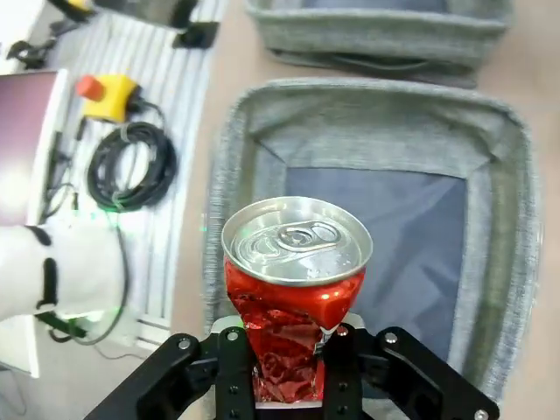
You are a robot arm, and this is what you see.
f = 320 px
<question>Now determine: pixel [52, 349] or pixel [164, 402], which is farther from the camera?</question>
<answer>pixel [52, 349]</answer>
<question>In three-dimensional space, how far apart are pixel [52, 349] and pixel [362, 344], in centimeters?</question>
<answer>~78.1 centimetres</answer>
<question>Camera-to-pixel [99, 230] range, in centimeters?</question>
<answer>~42.4 centimetres</answer>
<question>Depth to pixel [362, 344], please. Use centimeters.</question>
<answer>~10.1 centimetres</answer>
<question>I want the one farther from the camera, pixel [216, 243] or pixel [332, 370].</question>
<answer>pixel [216, 243]</answer>
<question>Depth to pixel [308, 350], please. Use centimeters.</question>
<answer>~9.7 centimetres</answer>
